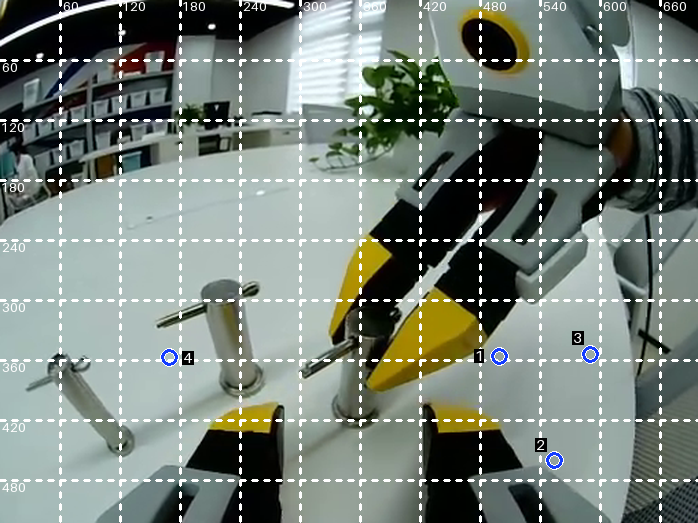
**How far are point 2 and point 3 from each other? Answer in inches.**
5.1 inches.

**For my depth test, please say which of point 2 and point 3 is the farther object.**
Point 3.

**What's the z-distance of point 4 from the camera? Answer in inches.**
6.1 inches.

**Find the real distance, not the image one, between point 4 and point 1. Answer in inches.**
9.0 inches.

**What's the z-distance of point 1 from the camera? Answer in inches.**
7.2 inches.

